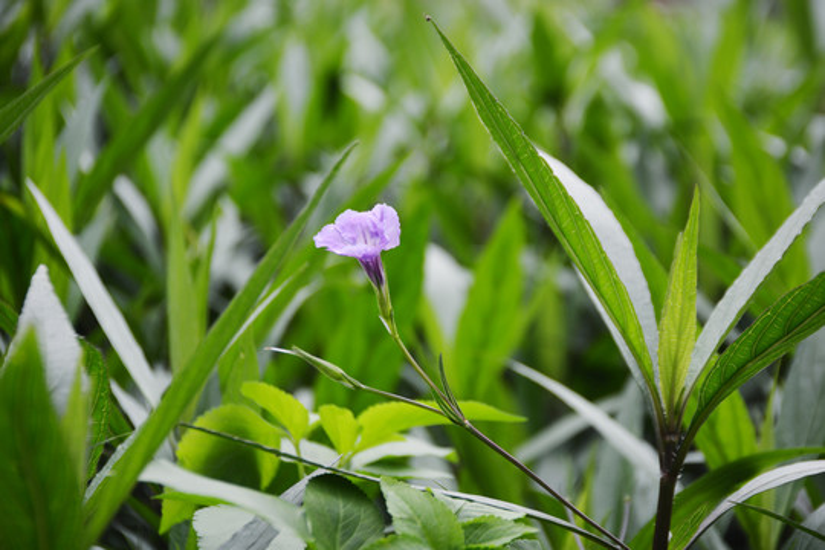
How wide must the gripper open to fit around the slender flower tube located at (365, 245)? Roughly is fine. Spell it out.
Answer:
Thirty millimetres.
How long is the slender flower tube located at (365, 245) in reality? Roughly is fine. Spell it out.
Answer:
Forty-three millimetres.
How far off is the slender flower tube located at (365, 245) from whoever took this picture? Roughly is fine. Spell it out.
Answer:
Four hundred thirty-eight millimetres.
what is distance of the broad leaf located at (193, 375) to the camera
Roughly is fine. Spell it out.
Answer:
Four hundred twenty-six millimetres.
